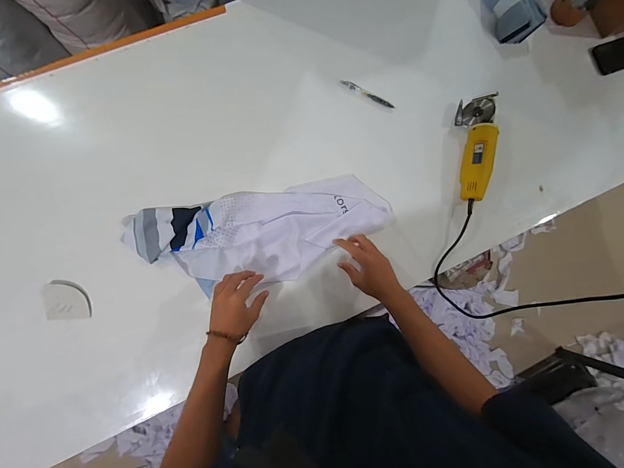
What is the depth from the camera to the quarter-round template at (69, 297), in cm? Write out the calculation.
Opposite edges: (42, 300), (91, 300)
True span across the view ≈ 9.8 cm
Apparent span = 91 − 42 = 49 px
Focal length ≈ 290 px
Distance = focal length × true span / apparent span = 290 × 9.8 / 49 = 58.0 cm
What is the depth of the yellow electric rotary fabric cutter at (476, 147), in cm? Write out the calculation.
Opposite edges: (475, 98), (479, 201)
True span across the view ≈ 23.9 cm
Apparent span = √((479 − 475)² + (201 − 98)²) = 103 px
Distance = focal length × true span / apparent span = 290 × 23.9 / 103 = 67.3 cm
